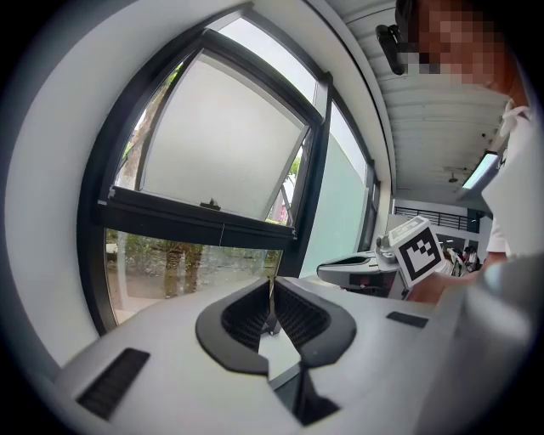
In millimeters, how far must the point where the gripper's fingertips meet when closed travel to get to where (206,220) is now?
374

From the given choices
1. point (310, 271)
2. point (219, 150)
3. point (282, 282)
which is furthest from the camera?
point (310, 271)

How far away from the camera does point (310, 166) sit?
71.6 cm

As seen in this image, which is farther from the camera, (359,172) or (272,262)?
(359,172)

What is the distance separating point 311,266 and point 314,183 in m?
0.732

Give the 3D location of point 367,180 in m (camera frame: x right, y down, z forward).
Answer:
(1.675, -0.616, 1.856)

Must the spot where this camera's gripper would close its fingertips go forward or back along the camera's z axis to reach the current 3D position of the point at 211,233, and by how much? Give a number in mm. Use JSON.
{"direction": "forward", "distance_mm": 314}

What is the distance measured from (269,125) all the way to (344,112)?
3.721 ft

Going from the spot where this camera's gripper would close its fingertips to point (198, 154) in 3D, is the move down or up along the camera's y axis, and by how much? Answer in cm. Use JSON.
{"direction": "up", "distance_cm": 37.0}

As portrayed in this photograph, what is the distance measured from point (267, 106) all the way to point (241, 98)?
0.513 ft

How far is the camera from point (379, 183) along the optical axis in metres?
2.414

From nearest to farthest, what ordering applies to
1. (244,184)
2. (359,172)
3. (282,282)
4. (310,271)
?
(282,282) → (244,184) → (310,271) → (359,172)

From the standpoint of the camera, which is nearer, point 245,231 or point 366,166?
point 245,231

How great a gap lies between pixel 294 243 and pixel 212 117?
805 millimetres

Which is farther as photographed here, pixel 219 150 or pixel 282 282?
pixel 219 150

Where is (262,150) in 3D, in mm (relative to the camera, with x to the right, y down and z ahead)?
(-49, -402, 735)

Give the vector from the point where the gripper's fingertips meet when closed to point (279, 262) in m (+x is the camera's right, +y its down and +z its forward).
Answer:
(0.049, 0.242, 0.669)

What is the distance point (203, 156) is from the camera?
1.918 ft

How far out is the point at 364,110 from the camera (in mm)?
1013

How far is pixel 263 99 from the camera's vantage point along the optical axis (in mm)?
578

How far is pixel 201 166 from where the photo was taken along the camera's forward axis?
599 millimetres

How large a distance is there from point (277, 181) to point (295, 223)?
1.163 ft

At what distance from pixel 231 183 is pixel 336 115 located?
130.4cm

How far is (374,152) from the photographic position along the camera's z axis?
5.330ft

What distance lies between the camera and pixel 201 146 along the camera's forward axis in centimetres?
55.8

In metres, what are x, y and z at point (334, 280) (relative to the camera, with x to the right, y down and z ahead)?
(0.100, 0.101, 0.175)

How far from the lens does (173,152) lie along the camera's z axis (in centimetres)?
50.0
